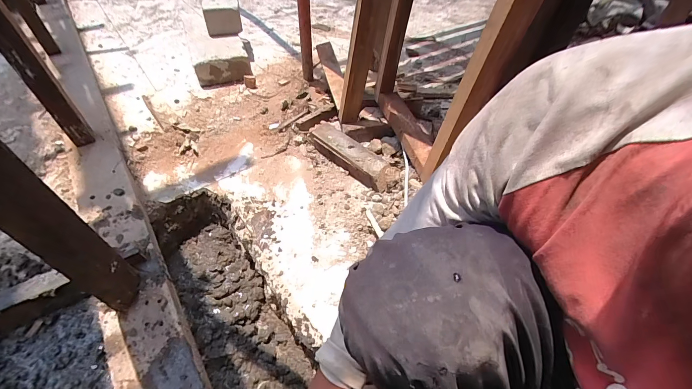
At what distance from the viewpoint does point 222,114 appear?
1.039 meters

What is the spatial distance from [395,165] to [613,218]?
679 millimetres

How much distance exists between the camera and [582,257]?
0.209 meters

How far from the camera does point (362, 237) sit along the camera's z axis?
0.736 m

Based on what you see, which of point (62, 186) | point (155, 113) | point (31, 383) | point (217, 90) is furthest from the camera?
point (217, 90)

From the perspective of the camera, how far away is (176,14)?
5.166 ft

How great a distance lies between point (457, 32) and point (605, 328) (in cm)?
168.8

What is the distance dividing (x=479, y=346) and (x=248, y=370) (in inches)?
26.28

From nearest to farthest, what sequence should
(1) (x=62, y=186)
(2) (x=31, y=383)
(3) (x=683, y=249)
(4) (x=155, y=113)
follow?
(3) (x=683, y=249)
(2) (x=31, y=383)
(1) (x=62, y=186)
(4) (x=155, y=113)

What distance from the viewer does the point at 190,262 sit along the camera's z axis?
83.2 cm

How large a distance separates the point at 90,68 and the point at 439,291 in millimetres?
1532

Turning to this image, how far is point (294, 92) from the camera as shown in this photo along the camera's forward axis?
1.139 m

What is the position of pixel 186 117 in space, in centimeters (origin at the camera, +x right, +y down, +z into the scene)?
(-51.8, -25.1, 101.2)

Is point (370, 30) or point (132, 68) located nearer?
point (370, 30)

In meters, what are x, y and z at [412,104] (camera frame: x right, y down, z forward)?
(0.225, -0.304, 1.048)

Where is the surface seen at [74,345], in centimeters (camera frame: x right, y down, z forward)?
(-60.2, 33.5, 68.9)

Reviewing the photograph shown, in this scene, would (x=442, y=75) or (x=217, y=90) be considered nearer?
(x=217, y=90)

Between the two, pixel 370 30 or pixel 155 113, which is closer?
pixel 370 30

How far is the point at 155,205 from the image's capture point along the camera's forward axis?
79.1cm

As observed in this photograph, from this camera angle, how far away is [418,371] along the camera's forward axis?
18.0 centimetres

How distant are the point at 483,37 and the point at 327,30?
1.234 metres

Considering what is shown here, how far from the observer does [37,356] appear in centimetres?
66.5

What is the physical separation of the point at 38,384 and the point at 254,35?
1.399 meters
